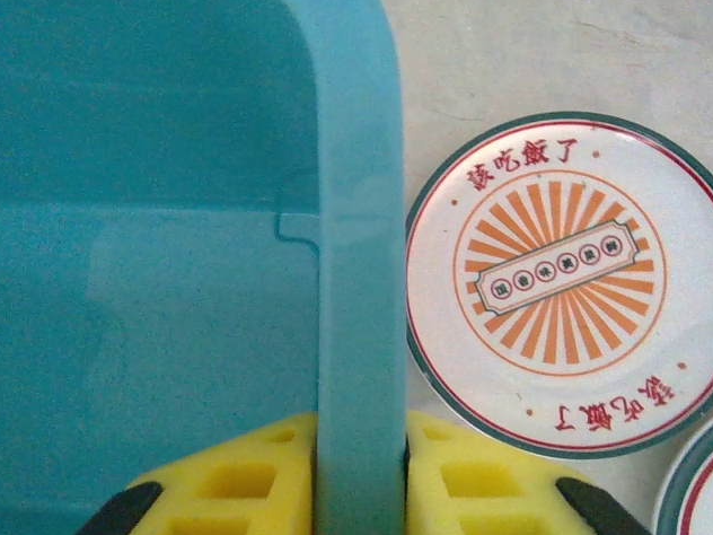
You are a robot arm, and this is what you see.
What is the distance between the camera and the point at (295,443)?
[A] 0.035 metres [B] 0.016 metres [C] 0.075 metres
[C] 0.075 metres
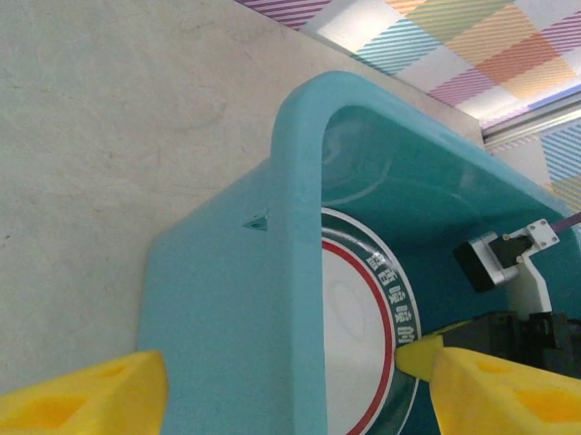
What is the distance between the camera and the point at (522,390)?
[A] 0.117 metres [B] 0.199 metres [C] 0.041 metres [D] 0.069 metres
[D] 0.069 metres
